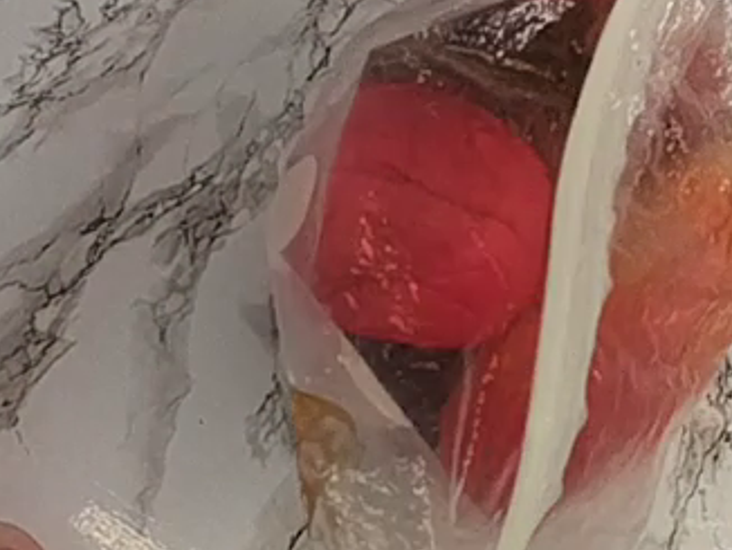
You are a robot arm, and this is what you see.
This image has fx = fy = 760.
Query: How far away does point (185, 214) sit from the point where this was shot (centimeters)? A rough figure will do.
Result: That's 36 cm.
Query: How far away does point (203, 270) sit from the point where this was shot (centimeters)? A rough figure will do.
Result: That's 35 cm.
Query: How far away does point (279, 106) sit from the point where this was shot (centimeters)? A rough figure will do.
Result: That's 40 cm.
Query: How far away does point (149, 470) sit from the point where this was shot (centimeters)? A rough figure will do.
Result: That's 30 cm.
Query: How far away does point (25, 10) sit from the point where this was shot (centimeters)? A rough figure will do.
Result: That's 42 cm.
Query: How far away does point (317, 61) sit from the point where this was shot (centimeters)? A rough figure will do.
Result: That's 42 cm.
